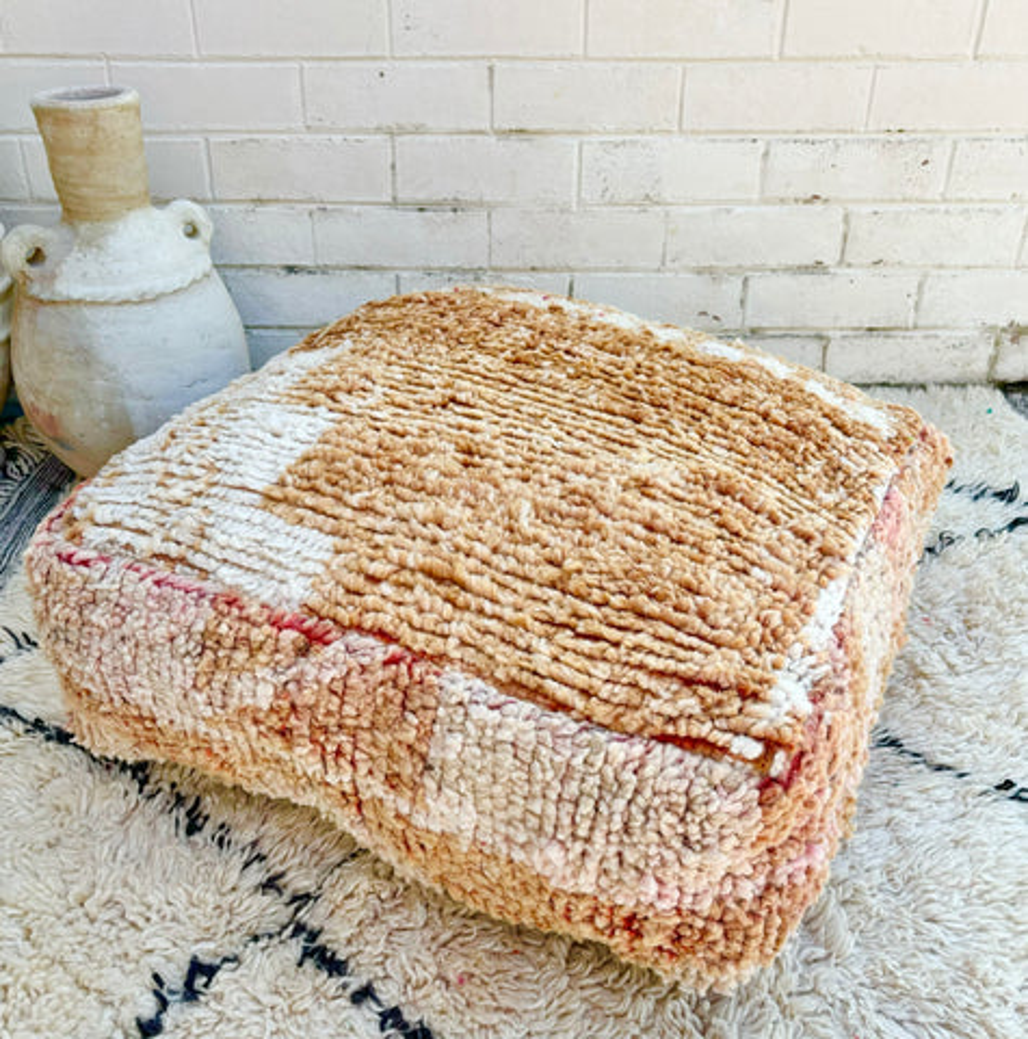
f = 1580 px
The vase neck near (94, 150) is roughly 0.3 ft across.
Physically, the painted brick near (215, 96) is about 0.7 ft in length.
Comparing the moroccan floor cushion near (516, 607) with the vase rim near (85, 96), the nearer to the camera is the moroccan floor cushion.
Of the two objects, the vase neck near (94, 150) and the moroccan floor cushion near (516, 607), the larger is the moroccan floor cushion.
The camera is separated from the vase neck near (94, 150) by 5.3 ft.
